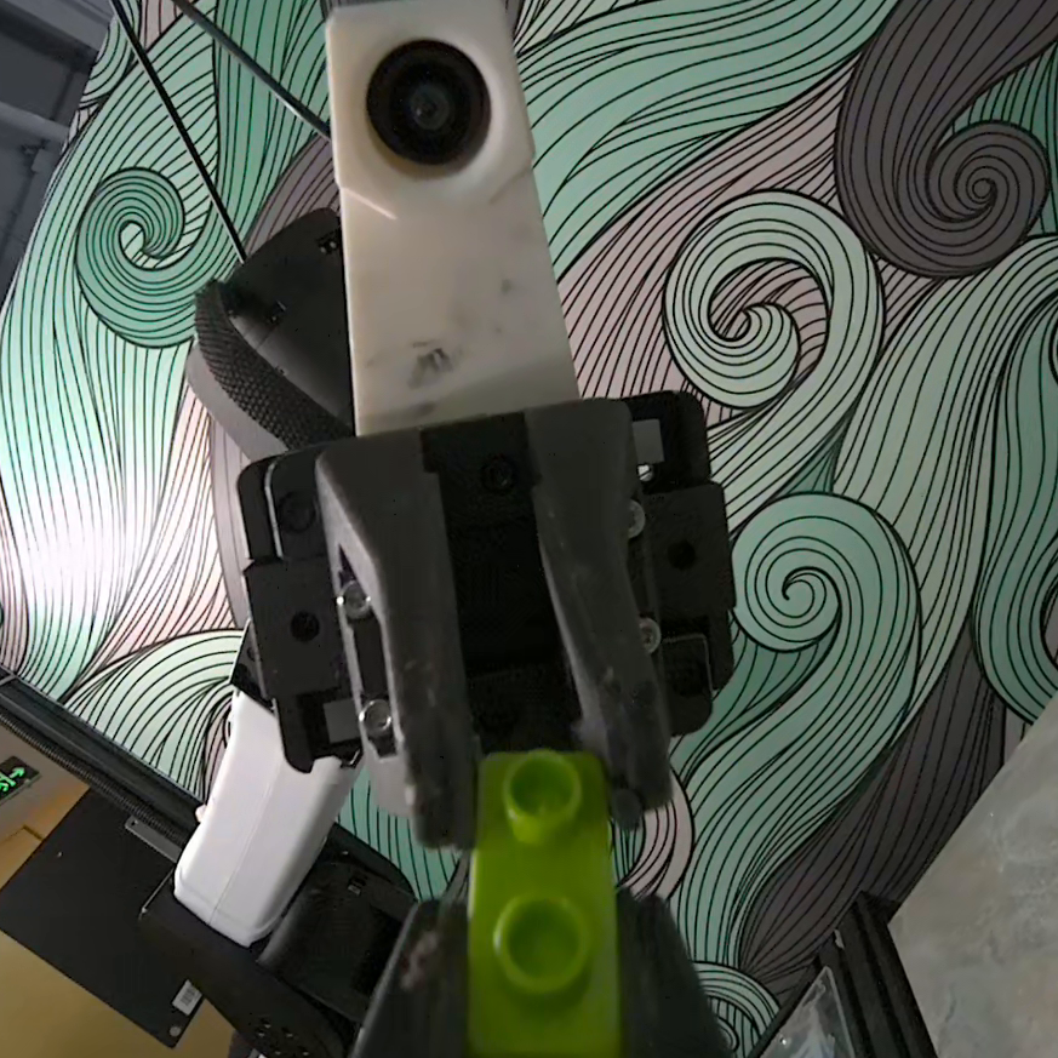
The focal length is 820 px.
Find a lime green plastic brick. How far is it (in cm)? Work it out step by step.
Location: (542, 972)
Edges: (469, 978), (617, 980)
Apparent span = √((617 - 469)² + (980 - 978)²) = 148 px
Physical span ≈ 1.4 cm
Depth = focal length × physical span / apparent span = 820 × 1.4 / 148 = 7.8 cm
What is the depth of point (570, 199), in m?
0.682
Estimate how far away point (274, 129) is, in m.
0.732
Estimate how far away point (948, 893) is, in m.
0.621
